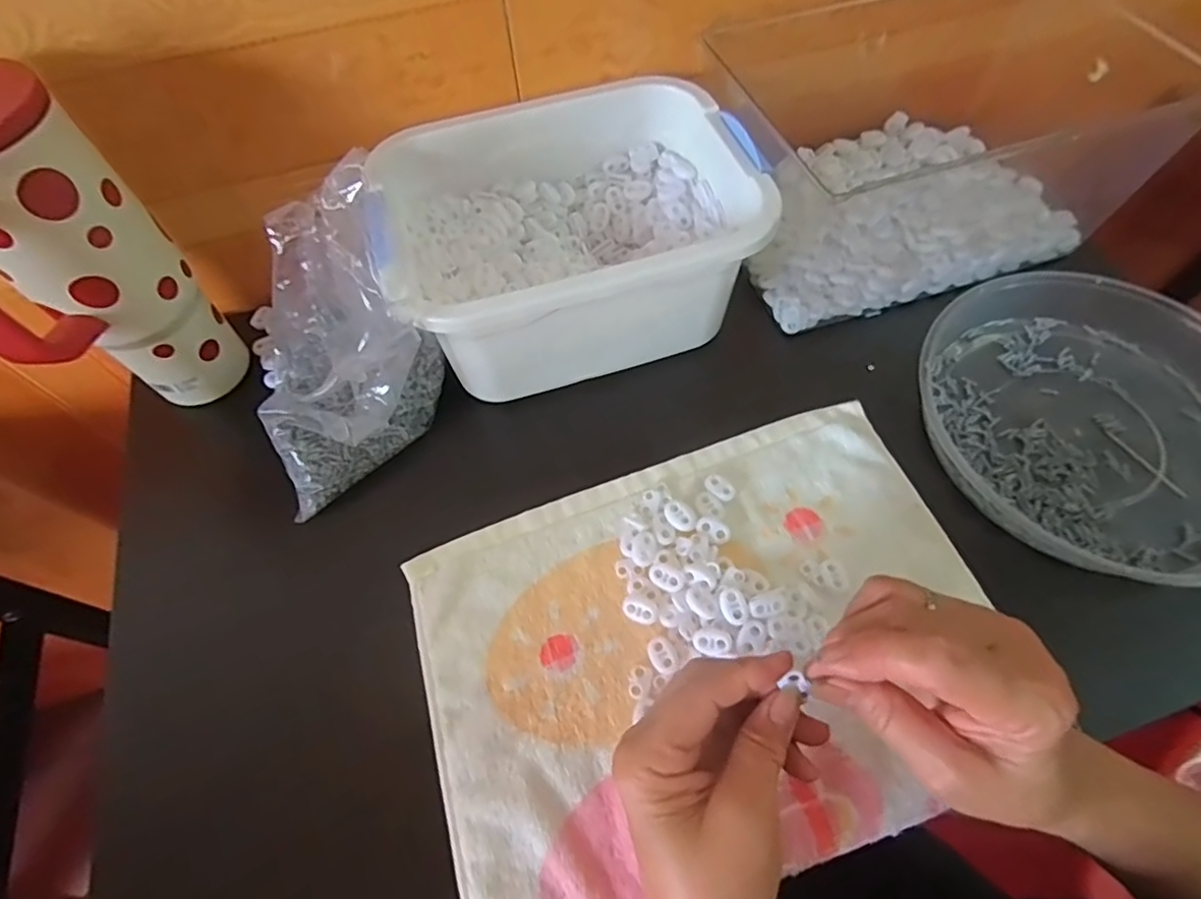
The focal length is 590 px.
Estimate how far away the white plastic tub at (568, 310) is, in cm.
43.5
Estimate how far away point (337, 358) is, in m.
0.330
